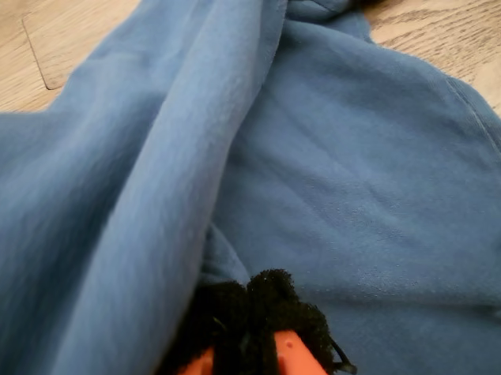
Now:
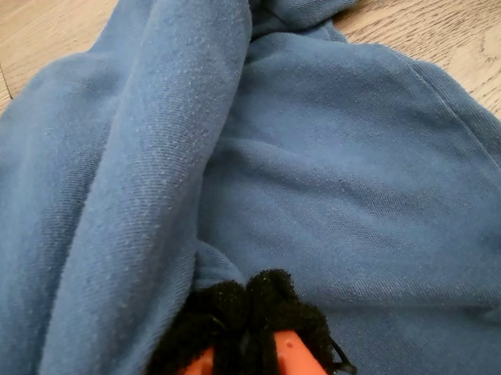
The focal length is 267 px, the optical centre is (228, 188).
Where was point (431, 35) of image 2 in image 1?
[458, 50]
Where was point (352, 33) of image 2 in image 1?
[383, 43]
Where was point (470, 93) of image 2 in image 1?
[493, 108]
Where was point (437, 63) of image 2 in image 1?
[463, 78]
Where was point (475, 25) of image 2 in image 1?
[500, 43]
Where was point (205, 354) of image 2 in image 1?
on the gripper
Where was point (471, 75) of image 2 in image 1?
[494, 92]
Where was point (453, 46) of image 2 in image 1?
[478, 62]
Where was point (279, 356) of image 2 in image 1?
on the gripper
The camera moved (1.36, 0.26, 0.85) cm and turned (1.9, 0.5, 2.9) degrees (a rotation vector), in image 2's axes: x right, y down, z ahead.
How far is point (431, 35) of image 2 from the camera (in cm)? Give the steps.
Same point in image 1: (458, 50)
Lens distortion: small
Without the rotation = (458, 50) rotated by (-1.9, -0.5, -2.9) degrees = (443, 51)
Disparity in y = 51 - 35 = 16 px
Pixels from centre = 51 - 188 = -137 px
Depth = (focal length * move down - pixels from centre * move ahead) / disparity = (267 * 0.26 - (-137) * 0.85) / 16 = (69.42 - (-116.45)) / 16 = 185.87 / 16 = 11.6 cm
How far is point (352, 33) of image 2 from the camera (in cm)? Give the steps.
Same point in image 1: (383, 43)
Lens distortion: small
Without the rotation = (383, 43) rotated by (-1.9, -0.5, -2.9) degrees = (370, 48)
Disparity in x = 370 - 352 = 18 px
Pixels from centre = 370 - 228 = 142 px
Depth = (focal length * move right - pixels from centre * move ahead) / disparity = (267 * 1.36 - 142 * 0.85) / 18 = (363.12 - 120.7) / 18 = 242.42 / 18 = 13.5 cm
